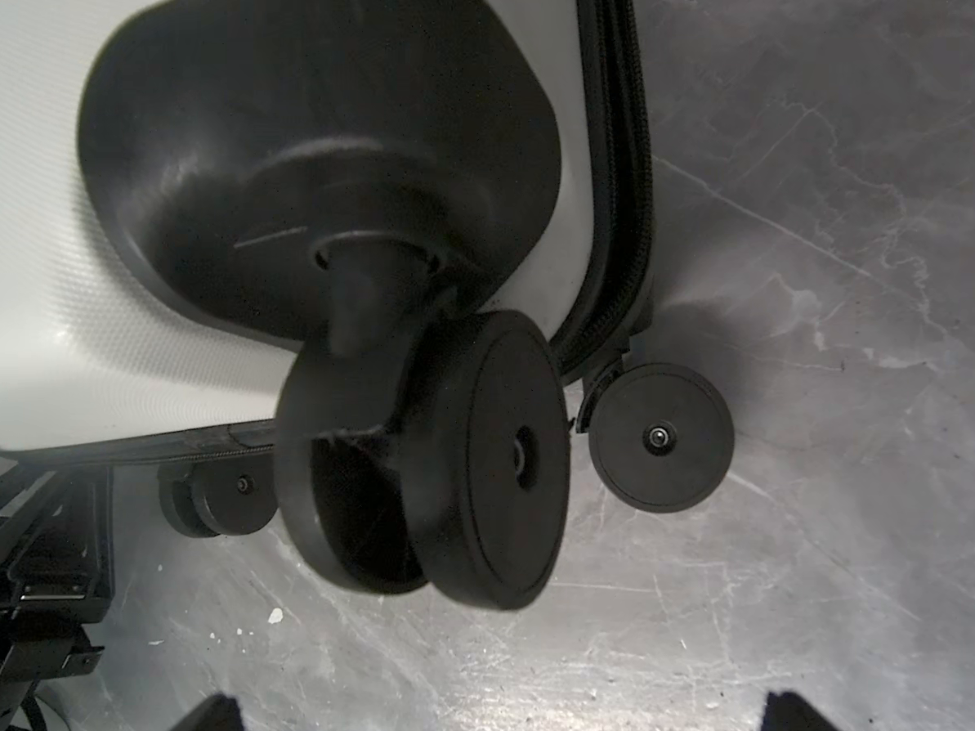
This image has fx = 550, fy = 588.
Input: distance camera the caster wheel at pixel (661, 428)
Use meters. No need to be exact.
Output: Roughly 0.23 meters from the viewpoint.
Input: Is the caster wheel at pixel (661, 428) small enough across to fit a 0.1 meters opening?
Output: Yes
